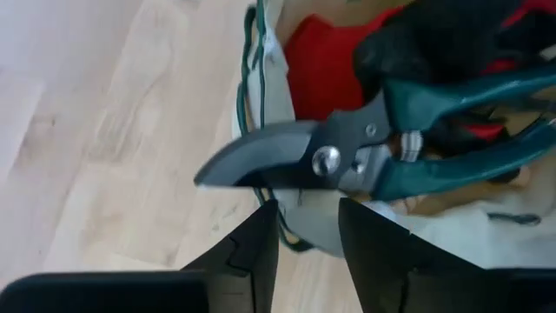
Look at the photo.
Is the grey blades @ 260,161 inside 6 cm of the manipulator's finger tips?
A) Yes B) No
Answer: A
